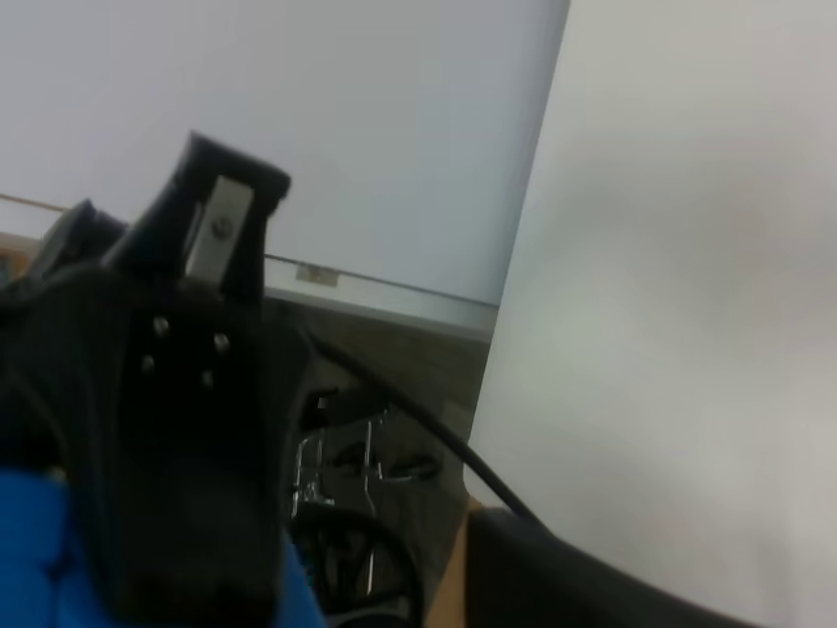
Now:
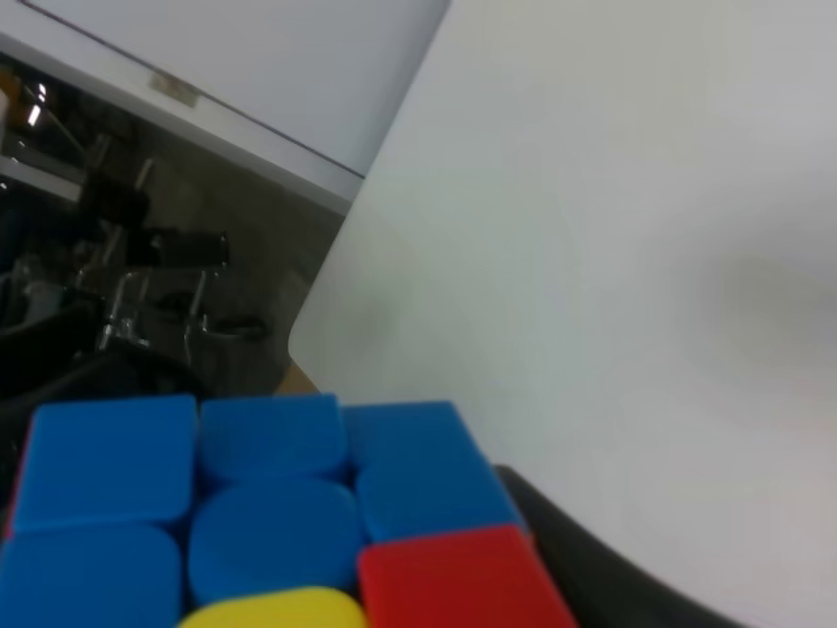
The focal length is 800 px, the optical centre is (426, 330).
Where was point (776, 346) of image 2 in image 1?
out of view
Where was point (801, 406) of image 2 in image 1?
out of view
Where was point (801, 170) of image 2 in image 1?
out of view
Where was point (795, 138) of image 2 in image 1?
out of view
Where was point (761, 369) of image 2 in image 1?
out of view
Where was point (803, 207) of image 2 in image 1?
out of view
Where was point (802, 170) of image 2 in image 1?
out of view
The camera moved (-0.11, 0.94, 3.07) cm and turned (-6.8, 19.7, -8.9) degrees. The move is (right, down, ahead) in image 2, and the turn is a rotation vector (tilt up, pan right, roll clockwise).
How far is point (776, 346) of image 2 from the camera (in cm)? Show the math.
Same point in image 1: out of view, so can't triangulate
Depth ≈ 28.2 cm
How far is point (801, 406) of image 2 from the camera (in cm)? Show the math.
Same point in image 1: out of view, so can't triangulate
Depth ≈ 26.8 cm
